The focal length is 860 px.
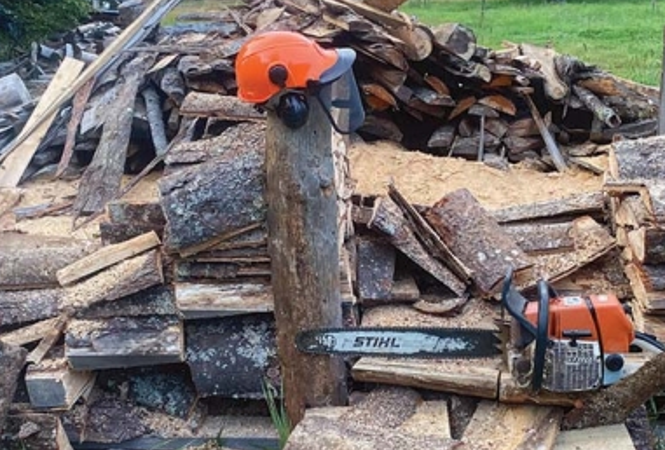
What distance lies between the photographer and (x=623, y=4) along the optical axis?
26.1m

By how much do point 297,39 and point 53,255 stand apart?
1.99 meters

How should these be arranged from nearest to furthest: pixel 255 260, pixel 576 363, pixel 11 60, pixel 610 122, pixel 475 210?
pixel 576 363
pixel 255 260
pixel 475 210
pixel 610 122
pixel 11 60

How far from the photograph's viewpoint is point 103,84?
8.80 metres

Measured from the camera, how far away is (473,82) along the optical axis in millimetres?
7980

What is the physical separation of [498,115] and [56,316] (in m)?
5.14

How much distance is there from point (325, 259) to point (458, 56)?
478cm

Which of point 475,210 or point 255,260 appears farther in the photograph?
point 475,210

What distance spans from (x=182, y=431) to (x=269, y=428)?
0.40m

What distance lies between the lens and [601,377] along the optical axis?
9.88 ft

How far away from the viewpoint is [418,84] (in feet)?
26.4

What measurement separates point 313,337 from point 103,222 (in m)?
1.51

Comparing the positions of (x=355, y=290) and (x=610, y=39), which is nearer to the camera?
(x=355, y=290)

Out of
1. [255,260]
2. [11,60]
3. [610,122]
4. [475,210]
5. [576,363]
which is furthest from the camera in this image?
[11,60]

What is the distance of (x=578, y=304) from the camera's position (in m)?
2.96

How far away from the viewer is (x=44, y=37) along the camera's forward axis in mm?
16504

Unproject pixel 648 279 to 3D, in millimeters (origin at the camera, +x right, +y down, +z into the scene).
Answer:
(1351, 239, 3735)

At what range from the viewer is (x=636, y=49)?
15.0 meters

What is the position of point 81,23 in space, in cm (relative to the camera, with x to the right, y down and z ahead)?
(-539, -431, 1831)

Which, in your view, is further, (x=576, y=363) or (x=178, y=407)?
(x=178, y=407)

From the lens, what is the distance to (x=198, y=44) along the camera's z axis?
28.3 ft

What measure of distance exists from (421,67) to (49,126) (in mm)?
3629

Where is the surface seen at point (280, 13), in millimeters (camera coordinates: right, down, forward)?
(-505, -2015, 8246)
